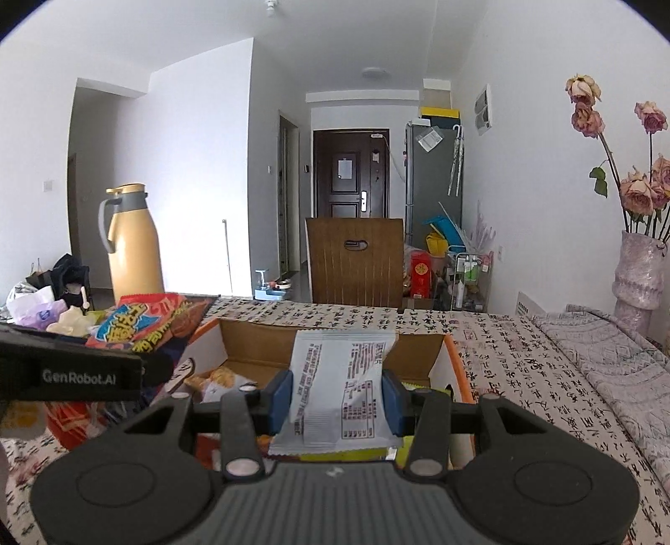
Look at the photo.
distance camera to the cardboard box at column 456, row 372: 0.30 meters
estimated depth of the white sachet at column 339, row 386: 0.14 meters
farther from lens, the spot at column 464, row 304 or the spot at column 307, row 127: The spot at column 307, row 127
